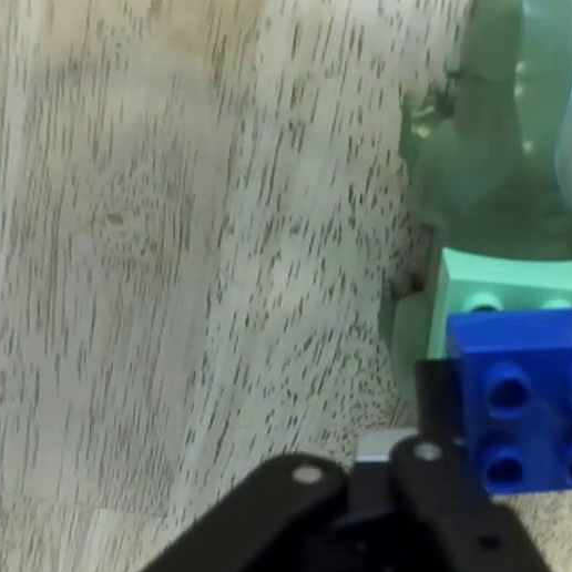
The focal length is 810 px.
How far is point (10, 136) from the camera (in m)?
0.216
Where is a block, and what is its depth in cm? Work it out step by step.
Position in the image: (539, 409)
Edges: (536, 309), (547, 491)
Size in the image = √((547 − 536)² + (491 − 309)²) = 182 px
True size ≈ 3.5 cm
Depth = focal length × true size / size in the image = 810 × 3.5 / 182 = 15.6 cm
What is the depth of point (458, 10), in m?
0.212
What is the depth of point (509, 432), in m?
0.150
